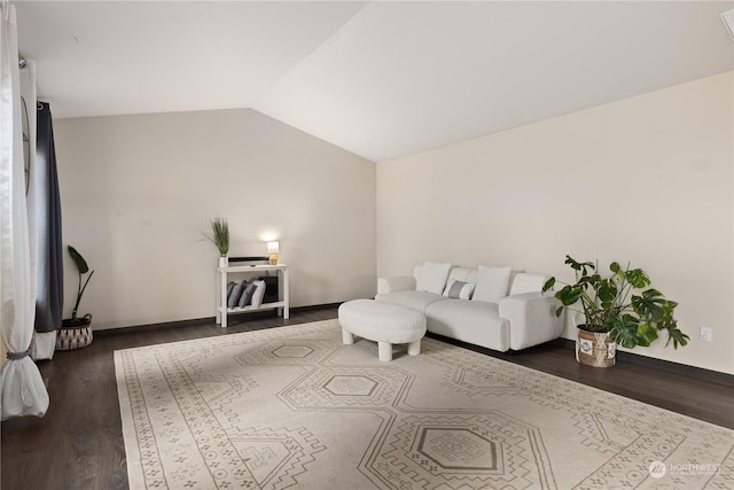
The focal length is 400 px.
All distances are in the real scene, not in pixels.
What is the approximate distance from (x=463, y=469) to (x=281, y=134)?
5.24 m

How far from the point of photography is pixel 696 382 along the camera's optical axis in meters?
3.16

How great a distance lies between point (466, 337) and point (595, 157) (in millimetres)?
2213

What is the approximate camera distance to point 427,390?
3002 millimetres

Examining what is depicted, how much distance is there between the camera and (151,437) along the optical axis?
2.33m

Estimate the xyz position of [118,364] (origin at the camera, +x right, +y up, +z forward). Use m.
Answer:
(-2.30, -1.10, 3.70)

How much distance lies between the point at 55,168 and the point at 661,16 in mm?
5242

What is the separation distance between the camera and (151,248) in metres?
5.06

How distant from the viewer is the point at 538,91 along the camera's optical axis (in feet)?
12.7

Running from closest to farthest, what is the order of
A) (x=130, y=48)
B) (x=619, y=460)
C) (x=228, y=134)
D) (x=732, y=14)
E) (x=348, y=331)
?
(x=619, y=460)
(x=732, y=14)
(x=130, y=48)
(x=348, y=331)
(x=228, y=134)

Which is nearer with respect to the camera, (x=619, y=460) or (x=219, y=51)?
(x=619, y=460)

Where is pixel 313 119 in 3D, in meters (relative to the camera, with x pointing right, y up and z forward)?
(-0.76, 1.78, 5.68)

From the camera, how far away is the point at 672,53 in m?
3.02

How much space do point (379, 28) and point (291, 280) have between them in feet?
12.8

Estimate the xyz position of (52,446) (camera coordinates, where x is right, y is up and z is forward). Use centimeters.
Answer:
(-176, -113, 224)

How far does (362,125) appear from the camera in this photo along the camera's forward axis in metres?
5.54

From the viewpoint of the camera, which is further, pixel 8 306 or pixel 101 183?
pixel 101 183

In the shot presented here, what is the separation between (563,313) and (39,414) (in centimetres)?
452

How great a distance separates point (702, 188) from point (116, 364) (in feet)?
17.4

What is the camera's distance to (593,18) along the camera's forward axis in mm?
2822

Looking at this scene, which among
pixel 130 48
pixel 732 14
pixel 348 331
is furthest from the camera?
pixel 348 331

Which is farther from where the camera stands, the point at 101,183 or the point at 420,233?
the point at 420,233

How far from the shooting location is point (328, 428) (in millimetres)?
2424
